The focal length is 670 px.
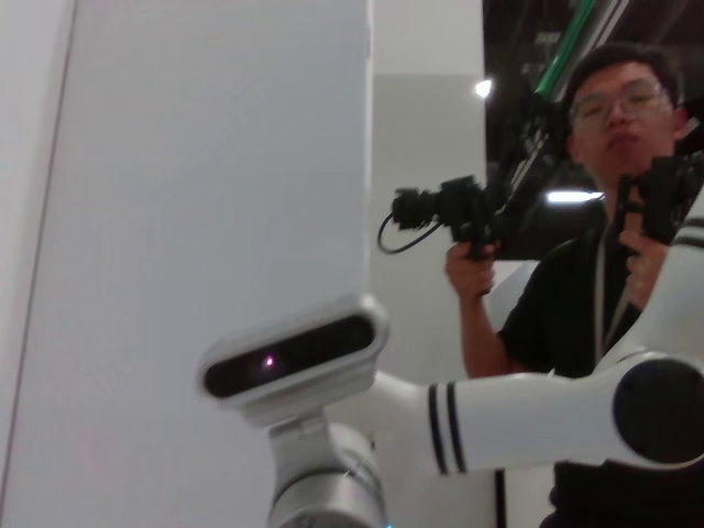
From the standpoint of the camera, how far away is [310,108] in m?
0.804

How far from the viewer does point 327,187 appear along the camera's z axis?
0.777m

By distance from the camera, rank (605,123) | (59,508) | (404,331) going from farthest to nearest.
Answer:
1. (404,331)
2. (605,123)
3. (59,508)

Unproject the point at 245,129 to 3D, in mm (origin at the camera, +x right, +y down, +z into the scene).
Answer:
(-119, -166, 805)

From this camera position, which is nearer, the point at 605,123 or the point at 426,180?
the point at 605,123

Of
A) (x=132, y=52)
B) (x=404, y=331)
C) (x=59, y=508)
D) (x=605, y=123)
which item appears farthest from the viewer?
(x=404, y=331)

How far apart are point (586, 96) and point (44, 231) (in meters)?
0.793

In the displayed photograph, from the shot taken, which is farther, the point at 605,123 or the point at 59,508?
the point at 605,123

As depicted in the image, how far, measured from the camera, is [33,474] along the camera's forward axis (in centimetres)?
72.5

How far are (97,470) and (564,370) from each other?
71.7 cm

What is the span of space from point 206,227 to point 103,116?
7.79 inches

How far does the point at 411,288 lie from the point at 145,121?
0.958 m

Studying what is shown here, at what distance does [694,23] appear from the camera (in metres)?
4.295

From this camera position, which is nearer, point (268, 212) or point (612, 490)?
point (268, 212)

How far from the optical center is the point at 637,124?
99.2 cm

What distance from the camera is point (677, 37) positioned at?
431.4 centimetres

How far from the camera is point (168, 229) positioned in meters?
0.783

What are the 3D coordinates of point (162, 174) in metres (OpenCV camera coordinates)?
(-0.217, -0.110, 0.800)

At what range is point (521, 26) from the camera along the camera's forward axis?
4753 millimetres

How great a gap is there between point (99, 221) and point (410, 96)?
123.8cm

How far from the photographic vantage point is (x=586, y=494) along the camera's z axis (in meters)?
1.002

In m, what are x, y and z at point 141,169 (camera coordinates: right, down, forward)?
(-0.243, -0.116, 0.804)

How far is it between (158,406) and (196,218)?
0.711 ft
